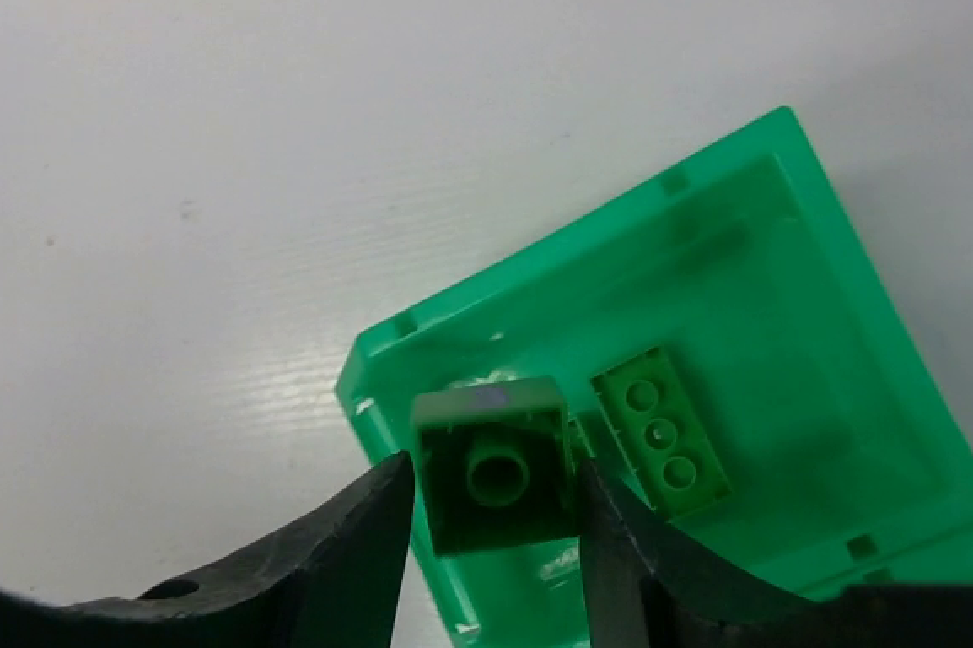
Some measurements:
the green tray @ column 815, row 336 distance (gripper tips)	14.8 cm
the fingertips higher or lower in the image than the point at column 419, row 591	higher
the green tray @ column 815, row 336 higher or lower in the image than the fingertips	higher
